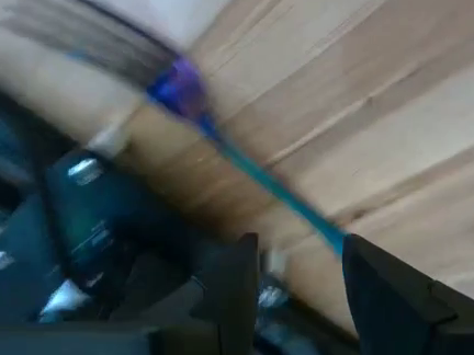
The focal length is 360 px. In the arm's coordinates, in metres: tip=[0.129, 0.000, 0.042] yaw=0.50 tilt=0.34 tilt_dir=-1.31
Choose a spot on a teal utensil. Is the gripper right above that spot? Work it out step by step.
Teal utensil: pixel (251, 172)
Spot straight below the gripper: (309, 155)
Gap right in the picture ≈ -0.026 m
Gap up in the picture ≈ -0.012 m
Picture right, in the arm's axes = (cos(yaw), sin(yaw)) = (cos(0.50), sin(0.50)) = (0.878, 0.479)
Picture up, in the arm's axes = (-sin(yaw), cos(yaw)) = (-0.479, 0.878)
Move = gap right × picture right + gap up × picture up = -0.026 × (0.878, 0.479) + (-0.012) × (-0.479, 0.878) = (-0.017, -0.023) m
New position = tip + move = (0.129, 0.000) + (-0.017, -0.023) = (0.112, -0.023) m
Length of the move = √((-0.017)² + (-0.023)²) = 0.029 m
Lined up (within 0.02 m)? 0.029 ≥ 0.02, so no
